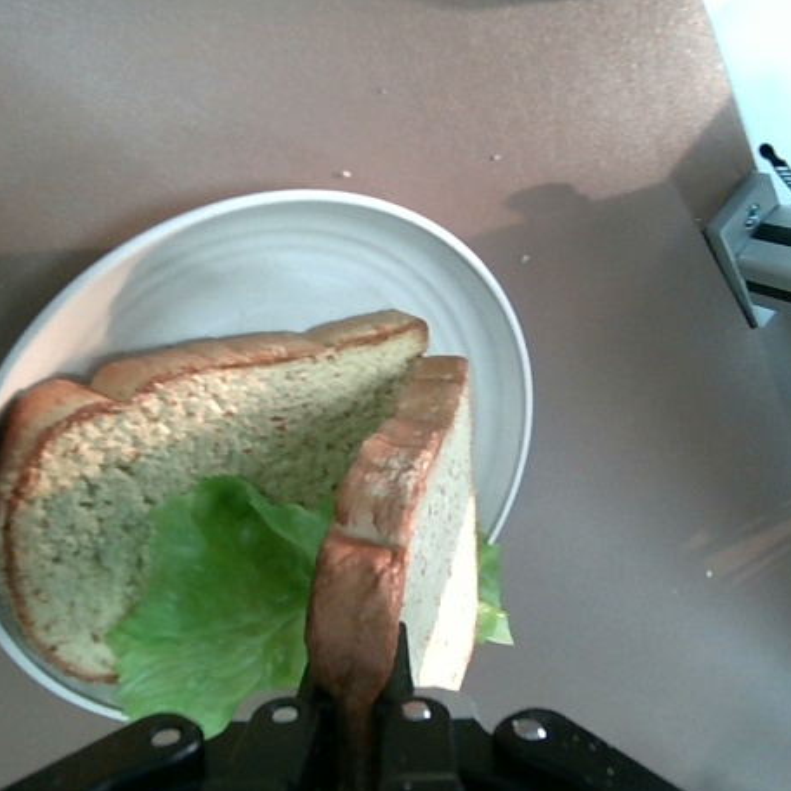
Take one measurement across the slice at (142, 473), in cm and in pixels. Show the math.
Physical span ≈ 12.1 cm
Endpoints: (2, 593), (313, 329)
Apparent span = √((313 − 2)² + (593 − 329)²) = 408 px
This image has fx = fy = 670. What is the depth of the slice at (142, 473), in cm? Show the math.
Distance from the camera = focal length × physical span ÷ apparent span = 670 × 12.1 ÷ 408 = 19.9 cm
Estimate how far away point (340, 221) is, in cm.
21.3
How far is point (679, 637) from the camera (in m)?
0.50
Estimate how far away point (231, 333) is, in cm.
22.1
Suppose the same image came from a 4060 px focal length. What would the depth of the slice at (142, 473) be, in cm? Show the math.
Distance from the camera = focal length × physical span ÷ apparent span = 4060 × 12.1 ÷ 408 = 120.4 cm
